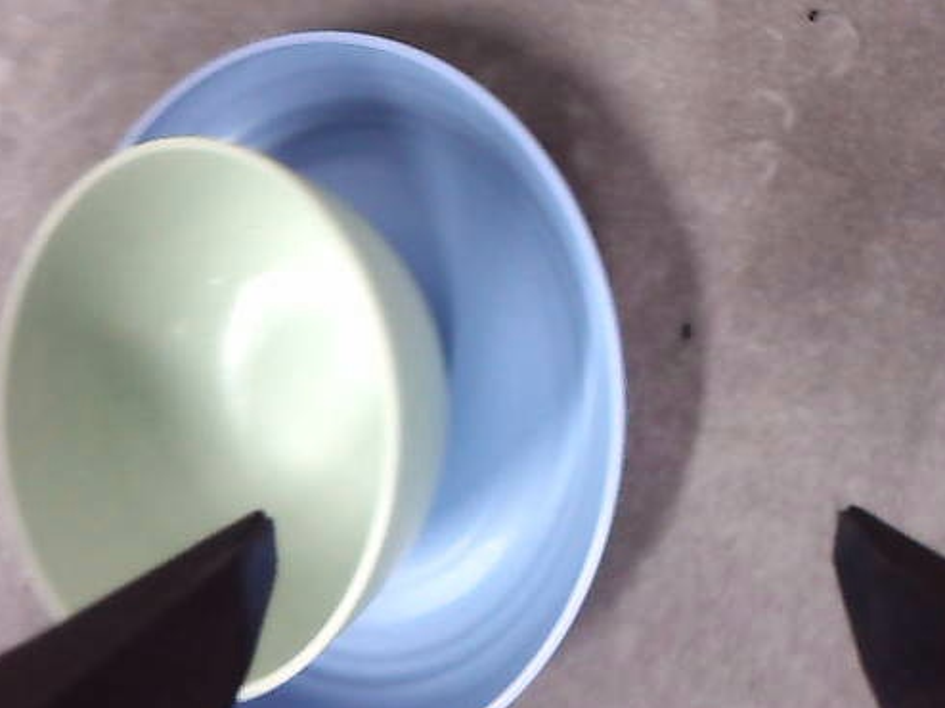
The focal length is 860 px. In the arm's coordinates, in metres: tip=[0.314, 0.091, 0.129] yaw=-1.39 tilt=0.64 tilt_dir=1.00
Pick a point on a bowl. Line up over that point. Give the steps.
Bowl: pixel (194, 393)
Where the gripper would land: (750, 472)
Gap right in the picture ~ -0.175 m
Gap up in the picture ~ 0.016 m
Picture right, in the arm's axes = (cos(yaw), sin(yaw)) = (cos(-1.39), sin(-1.39)) = (0.180, -0.984)
Picture up, in the arm's axes = (-sin(yaw), cos(yaw)) = (0.984, 0.180)
Move = gap right * picture right + gap up * picture up = -0.175 * (0.180, -0.984) + 0.016 * (0.984, 0.180) = (-0.016, 0.175) m
New position = tip + move = (0.314, 0.091) + (-0.016, 0.175) = (0.298, 0.266) m
Length of the move = sqrt((-0.016)**2 + 0.175**2) = 0.176 m
Lined up before moving (within 0.02 m)? 0.176 >= 0.02, so no
